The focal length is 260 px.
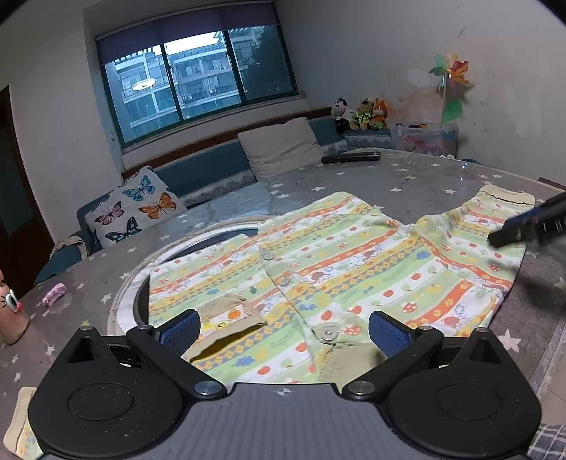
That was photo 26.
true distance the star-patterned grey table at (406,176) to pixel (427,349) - 47.0 cm
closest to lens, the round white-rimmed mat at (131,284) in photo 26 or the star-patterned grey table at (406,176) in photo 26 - the round white-rimmed mat
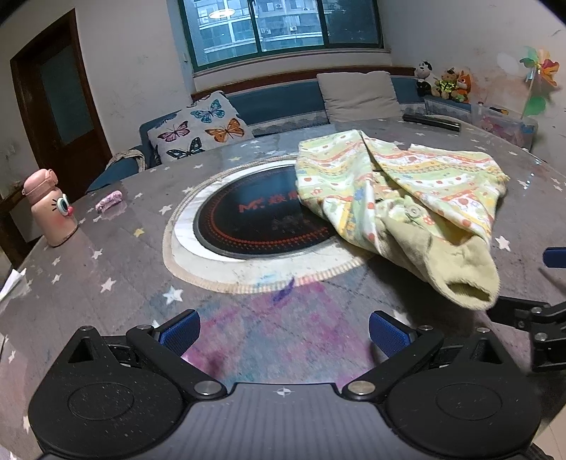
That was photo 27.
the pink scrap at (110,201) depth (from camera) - 44.5 cm
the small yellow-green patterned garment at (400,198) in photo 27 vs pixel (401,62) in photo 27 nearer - the small yellow-green patterned garment at (400,198) in photo 27
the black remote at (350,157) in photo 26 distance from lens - 65.6 cm
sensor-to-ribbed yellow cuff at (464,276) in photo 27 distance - 13.7 cm
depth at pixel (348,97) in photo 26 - 209.5 cm
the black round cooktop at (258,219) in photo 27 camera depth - 31.1 cm
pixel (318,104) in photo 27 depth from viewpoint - 173.2 cm
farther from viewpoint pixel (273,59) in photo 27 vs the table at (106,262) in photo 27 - pixel (273,59) in photo 27
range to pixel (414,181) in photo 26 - 43.8 cm
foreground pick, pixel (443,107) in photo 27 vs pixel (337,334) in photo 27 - pixel (337,334) in photo 27
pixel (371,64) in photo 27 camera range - 214.2 cm
